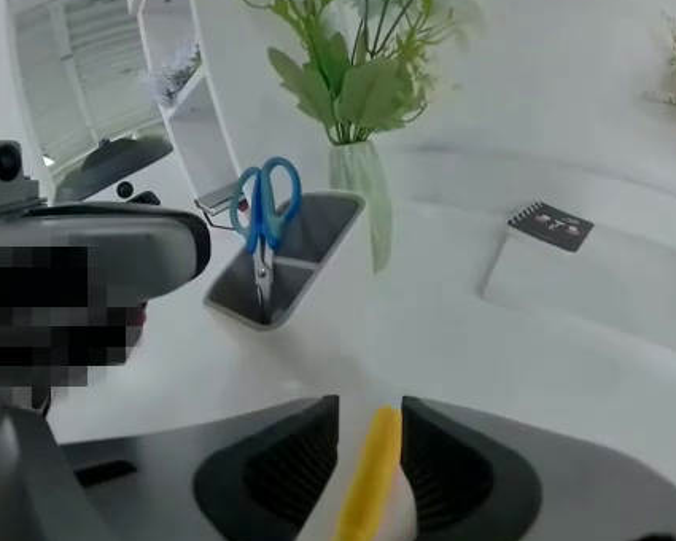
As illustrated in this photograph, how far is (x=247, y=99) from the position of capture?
0.26 meters

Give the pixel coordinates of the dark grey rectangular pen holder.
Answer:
(309,256)

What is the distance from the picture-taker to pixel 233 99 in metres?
0.25

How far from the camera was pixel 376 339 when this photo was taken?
0.594ft

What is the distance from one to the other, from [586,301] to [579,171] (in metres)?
0.19

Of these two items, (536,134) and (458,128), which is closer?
(536,134)

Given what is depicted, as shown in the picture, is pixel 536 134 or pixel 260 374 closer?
pixel 260 374

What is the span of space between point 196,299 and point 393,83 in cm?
30.9

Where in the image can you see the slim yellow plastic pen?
(358, 511)

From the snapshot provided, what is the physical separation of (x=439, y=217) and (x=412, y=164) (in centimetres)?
11.0

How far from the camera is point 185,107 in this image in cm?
34.8

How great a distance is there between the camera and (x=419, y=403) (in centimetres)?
8.8

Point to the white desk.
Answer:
(603, 369)

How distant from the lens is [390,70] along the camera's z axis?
0.411ft

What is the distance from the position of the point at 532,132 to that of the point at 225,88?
0.38 meters

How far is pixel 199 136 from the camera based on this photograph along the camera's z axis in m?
0.45

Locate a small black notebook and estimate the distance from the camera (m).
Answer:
(551,225), 0.208 m

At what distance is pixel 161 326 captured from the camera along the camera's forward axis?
0.26m

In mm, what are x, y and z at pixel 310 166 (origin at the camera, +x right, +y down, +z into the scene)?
(-45, -163, 365)

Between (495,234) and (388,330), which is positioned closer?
(388,330)

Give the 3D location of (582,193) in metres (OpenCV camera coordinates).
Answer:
(0.303, -0.103, 0.206)
